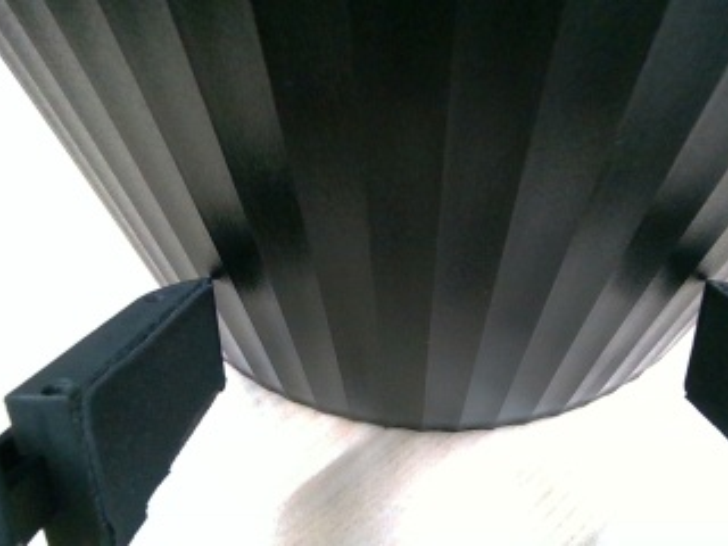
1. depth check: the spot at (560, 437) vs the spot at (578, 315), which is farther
the spot at (560, 437)
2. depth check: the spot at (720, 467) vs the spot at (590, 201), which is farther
the spot at (720, 467)
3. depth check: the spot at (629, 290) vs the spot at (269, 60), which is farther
the spot at (629, 290)
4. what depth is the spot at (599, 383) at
102 millimeters
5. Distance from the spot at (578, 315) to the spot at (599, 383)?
33 millimeters
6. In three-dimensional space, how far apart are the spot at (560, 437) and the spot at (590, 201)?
79 millimeters
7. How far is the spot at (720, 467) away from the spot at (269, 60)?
130 millimeters
